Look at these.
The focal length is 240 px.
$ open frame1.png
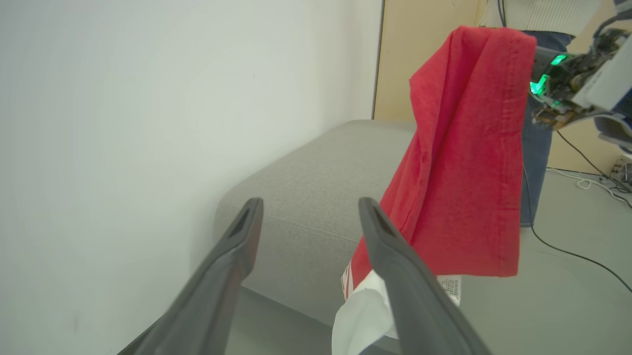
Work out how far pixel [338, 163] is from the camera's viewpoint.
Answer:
67 cm
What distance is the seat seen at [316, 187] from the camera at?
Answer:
55 cm
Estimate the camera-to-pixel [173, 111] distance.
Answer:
52 cm
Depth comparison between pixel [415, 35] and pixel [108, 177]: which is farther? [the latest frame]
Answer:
pixel [415, 35]
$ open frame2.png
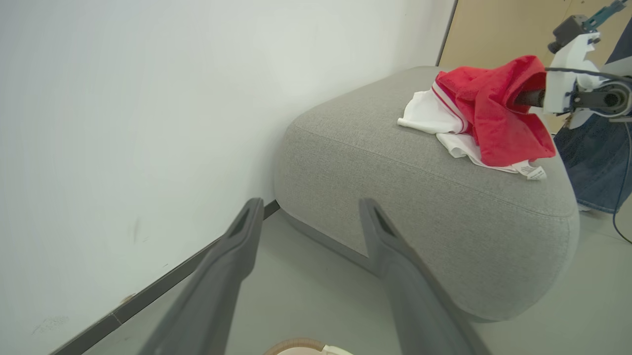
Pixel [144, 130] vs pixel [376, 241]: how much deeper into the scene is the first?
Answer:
28 cm
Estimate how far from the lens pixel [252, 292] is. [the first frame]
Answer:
58 cm
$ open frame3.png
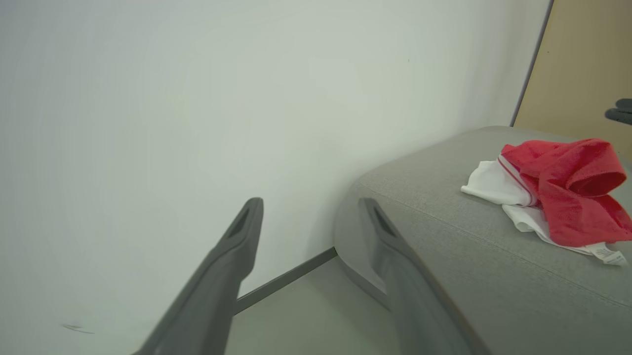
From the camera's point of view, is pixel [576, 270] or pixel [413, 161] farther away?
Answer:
pixel [413, 161]
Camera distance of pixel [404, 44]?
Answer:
62 cm
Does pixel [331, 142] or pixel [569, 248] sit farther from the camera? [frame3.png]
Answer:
pixel [331, 142]
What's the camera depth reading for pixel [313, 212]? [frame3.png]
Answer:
65 cm
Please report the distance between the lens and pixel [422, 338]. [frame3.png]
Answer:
6 cm
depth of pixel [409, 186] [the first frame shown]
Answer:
24 cm
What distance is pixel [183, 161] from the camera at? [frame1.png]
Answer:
56 cm
